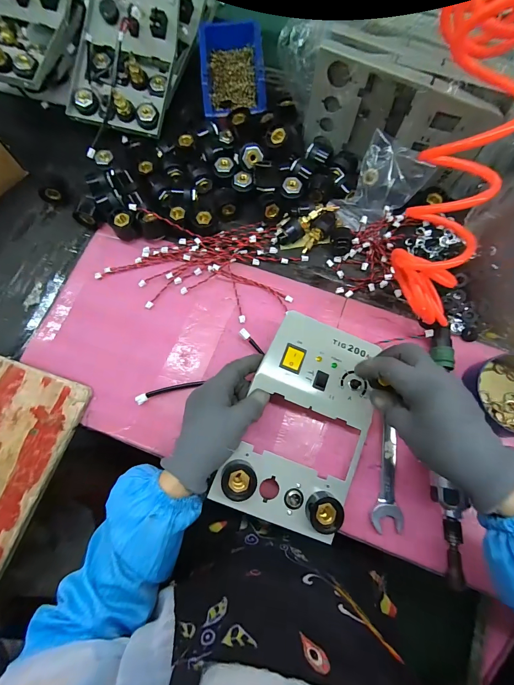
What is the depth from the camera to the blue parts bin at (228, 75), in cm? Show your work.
Opposite edges: (226, 21), (226, 117)
Physical span parallel to the image plane ≈ 15.6 cm
Span in pixels = 117 - 21 = 96 px
Focal length ≈ 320 px
Distance = focal length × physical span / span in pixels = 320 × 15.6 / 96 = 52.0 cm
